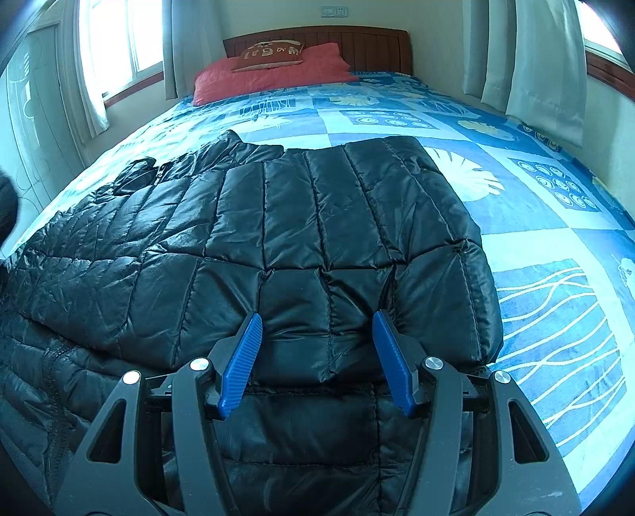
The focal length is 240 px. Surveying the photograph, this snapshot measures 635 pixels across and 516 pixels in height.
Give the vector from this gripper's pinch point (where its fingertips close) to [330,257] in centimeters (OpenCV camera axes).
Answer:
(0.5, -3.7, 0.8)

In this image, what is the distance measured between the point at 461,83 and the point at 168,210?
1.072 meters

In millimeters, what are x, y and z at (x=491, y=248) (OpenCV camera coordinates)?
(134, -7, 157)

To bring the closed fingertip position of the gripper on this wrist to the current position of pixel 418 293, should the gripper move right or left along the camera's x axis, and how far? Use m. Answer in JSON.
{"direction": "right", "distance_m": 0.049}

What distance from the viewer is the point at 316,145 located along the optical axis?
0.300 m

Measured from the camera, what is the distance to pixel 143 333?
11.2cm

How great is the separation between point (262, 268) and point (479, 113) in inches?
29.72

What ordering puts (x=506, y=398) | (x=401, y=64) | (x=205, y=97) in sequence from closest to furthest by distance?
(x=506, y=398) < (x=205, y=97) < (x=401, y=64)

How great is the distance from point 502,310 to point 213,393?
0.523 feet

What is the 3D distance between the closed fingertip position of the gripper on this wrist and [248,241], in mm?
69

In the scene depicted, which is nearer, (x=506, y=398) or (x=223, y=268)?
(x=506, y=398)

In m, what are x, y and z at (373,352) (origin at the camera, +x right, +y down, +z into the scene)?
(0.025, 0.044, 0.106)

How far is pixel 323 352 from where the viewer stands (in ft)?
0.356

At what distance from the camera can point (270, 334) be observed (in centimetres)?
11.5

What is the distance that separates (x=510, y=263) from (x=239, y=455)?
20.9cm

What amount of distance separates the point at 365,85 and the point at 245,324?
1.036 metres

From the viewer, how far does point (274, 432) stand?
0.086 m

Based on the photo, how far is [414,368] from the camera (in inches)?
2.81

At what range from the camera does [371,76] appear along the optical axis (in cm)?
101.8

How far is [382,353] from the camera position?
93 mm

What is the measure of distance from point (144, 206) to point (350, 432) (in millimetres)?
250

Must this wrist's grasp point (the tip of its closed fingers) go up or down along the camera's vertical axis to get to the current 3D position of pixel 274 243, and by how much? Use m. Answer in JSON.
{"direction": "up", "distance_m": 0.045}

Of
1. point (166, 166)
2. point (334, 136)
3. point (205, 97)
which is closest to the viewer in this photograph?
point (166, 166)

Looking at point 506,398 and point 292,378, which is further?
point 292,378

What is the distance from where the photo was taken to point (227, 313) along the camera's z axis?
0.121 metres

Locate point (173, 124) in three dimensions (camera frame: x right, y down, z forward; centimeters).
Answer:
(-50.4, -46.1, 64.8)
